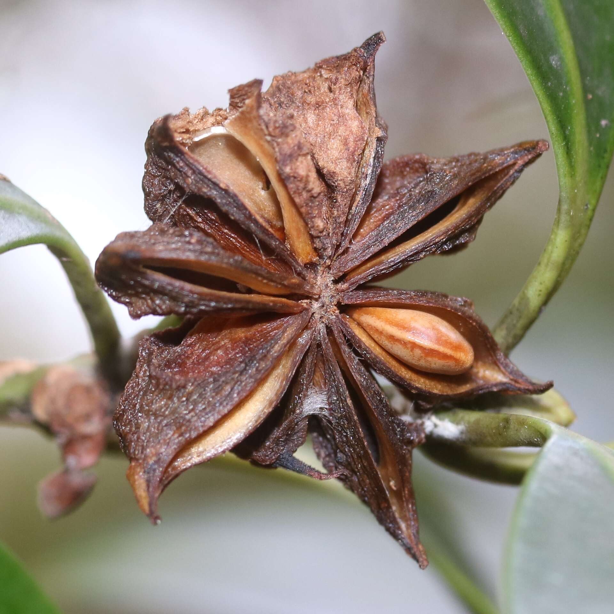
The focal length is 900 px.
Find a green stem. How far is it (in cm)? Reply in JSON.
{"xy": [488, 429], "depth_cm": 5.0}
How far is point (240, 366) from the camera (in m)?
0.05
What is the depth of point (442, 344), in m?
0.05
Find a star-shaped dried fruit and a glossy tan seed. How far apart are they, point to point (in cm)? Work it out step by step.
Star-shaped dried fruit: pixel (299, 288), depth ≈ 4.9 cm
Glossy tan seed: pixel (417, 339), depth ≈ 5.0 cm
Gap across the image ≈ 0.7 cm
Depth gap = 5.0 - 4.9 = 0.1 cm
Total distance = sqrt(gap across the image^2 + depth gap^2) = sqrt(0.7^2 + 0.1^2) = 0.7 cm
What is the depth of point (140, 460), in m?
0.05
